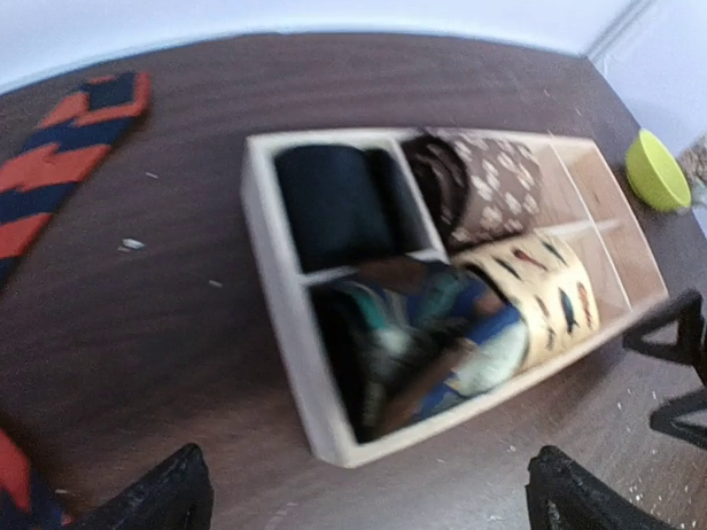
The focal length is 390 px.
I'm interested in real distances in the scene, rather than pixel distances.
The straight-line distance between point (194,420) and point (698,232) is 68cm.
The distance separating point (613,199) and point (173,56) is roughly 39cm.
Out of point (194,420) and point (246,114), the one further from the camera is point (246,114).
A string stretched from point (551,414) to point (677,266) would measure 32cm.
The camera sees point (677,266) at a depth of 37cm.
